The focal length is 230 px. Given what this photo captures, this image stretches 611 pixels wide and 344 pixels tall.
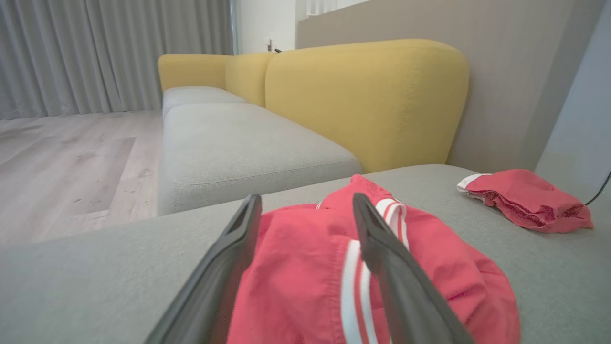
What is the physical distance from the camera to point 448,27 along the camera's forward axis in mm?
781

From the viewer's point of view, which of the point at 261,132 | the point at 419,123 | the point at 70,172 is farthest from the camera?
the point at 70,172

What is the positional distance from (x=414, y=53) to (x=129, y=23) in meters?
3.374

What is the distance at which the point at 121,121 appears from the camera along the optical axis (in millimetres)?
2415

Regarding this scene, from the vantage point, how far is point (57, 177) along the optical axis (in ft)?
4.012

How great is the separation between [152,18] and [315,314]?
146.17 inches

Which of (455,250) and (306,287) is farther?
(455,250)

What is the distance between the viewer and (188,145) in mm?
692

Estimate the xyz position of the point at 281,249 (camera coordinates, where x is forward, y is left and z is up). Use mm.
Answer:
(147, 15, -42)

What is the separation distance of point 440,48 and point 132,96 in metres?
3.441

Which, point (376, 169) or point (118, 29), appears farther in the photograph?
point (118, 29)

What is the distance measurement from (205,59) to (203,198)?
2451 millimetres

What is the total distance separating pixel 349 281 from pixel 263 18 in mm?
2591

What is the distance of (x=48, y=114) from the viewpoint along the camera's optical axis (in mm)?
2513

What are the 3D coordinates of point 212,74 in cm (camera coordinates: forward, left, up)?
(246.5, 98.9, 114.7)

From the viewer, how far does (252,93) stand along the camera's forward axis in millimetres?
1719

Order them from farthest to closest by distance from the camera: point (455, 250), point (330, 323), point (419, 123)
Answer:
point (419, 123)
point (455, 250)
point (330, 323)

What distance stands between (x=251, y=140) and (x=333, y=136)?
1.147ft

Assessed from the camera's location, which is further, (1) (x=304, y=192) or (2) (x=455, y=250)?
(1) (x=304, y=192)

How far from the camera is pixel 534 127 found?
0.663 meters

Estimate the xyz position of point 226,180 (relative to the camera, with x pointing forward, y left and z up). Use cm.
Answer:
(54.7, 18.6, 0.5)

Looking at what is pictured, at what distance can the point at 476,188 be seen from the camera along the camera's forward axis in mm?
392

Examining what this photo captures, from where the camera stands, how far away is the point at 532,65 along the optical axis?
1.988 ft
